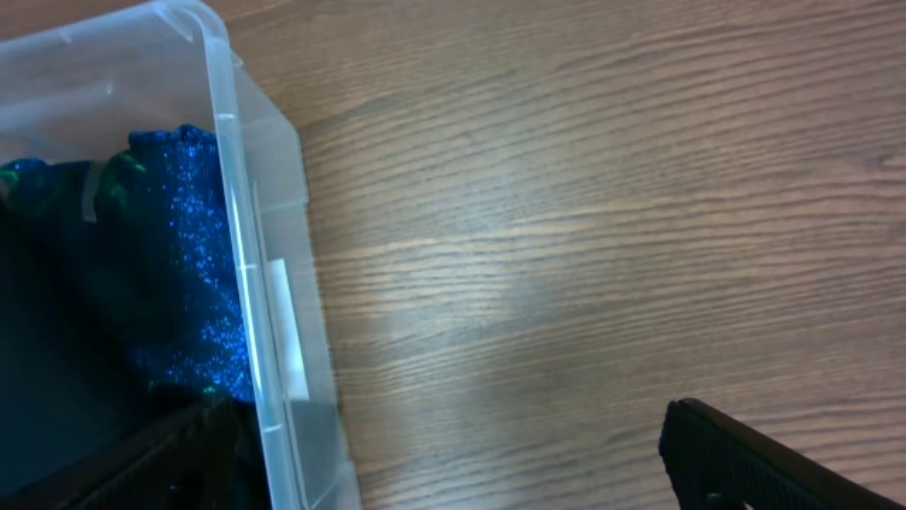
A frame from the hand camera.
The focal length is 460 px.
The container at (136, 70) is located 31.1 cm from the end effector's fingertips.
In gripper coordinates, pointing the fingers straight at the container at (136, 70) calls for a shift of 19.7 cm left and 5.7 cm up.
